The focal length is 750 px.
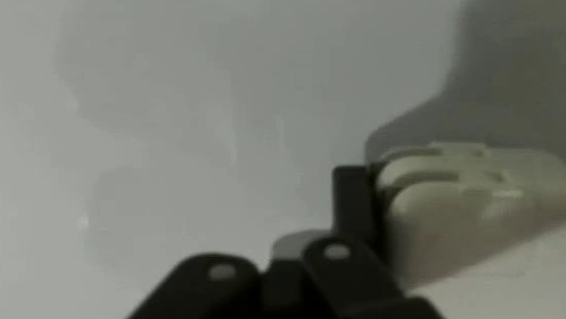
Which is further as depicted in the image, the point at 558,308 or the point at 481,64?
the point at 481,64

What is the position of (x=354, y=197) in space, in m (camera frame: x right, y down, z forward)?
(0.014, 0.008, 0.147)

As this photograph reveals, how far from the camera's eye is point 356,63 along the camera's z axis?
0.177m

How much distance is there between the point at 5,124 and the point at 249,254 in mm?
66

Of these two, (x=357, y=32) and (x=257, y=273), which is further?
(x=357, y=32)

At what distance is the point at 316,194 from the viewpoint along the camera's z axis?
7.43 inches

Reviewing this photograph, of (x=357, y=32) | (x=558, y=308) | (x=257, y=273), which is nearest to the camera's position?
(x=257, y=273)

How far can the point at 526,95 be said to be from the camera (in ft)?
0.589

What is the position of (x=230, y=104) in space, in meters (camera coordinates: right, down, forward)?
(-0.012, -0.013, 0.180)

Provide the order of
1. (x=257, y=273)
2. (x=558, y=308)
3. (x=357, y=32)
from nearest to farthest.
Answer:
(x=257, y=273), (x=558, y=308), (x=357, y=32)

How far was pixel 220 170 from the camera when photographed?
18.6cm

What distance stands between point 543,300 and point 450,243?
24 mm

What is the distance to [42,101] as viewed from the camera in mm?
179

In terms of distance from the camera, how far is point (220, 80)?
178 millimetres

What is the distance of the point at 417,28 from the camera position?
17.4 cm

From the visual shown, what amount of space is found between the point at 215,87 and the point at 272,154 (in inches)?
0.86

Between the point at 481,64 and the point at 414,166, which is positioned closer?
the point at 414,166

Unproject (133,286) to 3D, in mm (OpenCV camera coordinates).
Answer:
(-38, 32, 197)

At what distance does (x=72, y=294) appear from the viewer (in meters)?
0.197

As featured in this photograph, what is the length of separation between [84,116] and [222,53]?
36 millimetres

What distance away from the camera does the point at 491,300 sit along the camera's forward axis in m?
0.153

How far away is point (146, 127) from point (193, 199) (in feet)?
0.071

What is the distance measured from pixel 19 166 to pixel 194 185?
0.135ft
